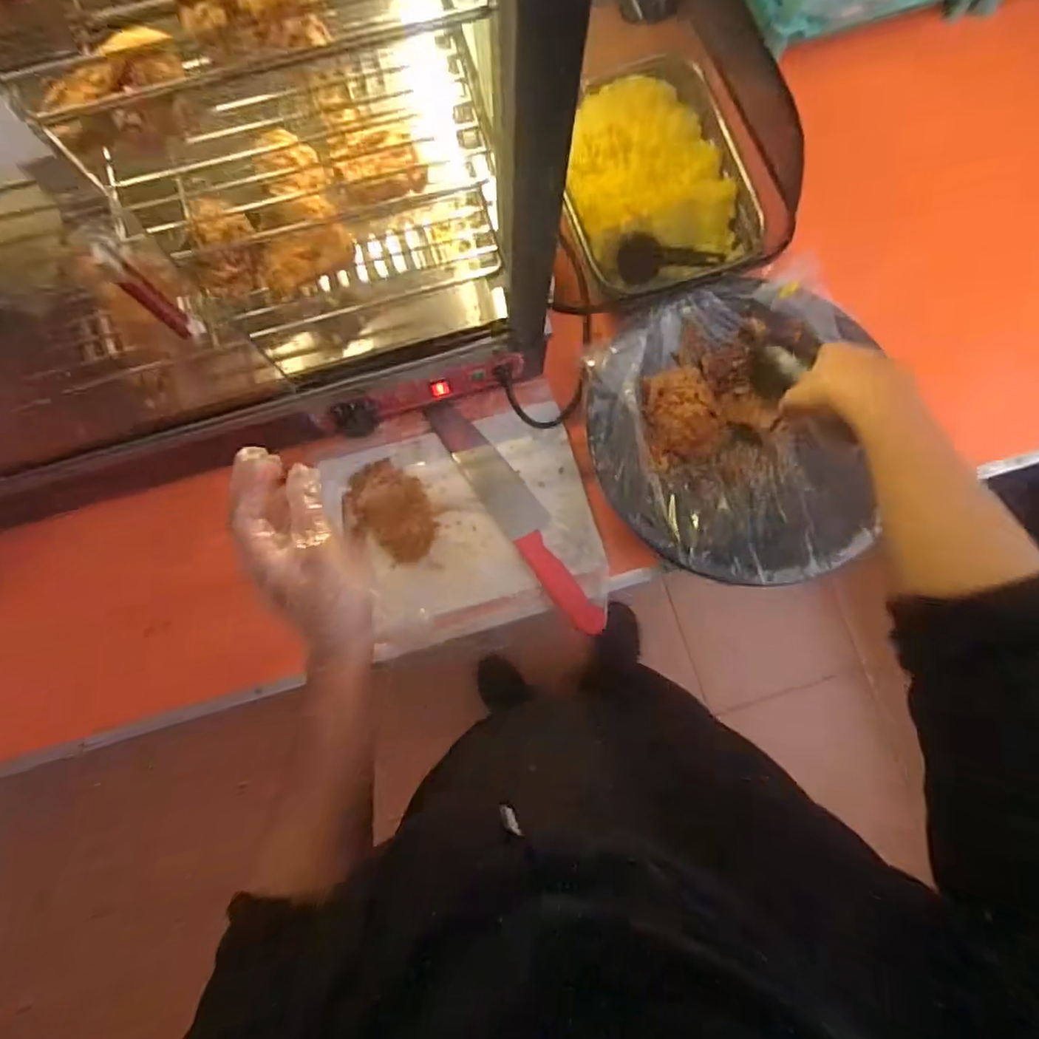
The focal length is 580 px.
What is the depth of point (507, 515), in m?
0.660
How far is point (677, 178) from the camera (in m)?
0.690
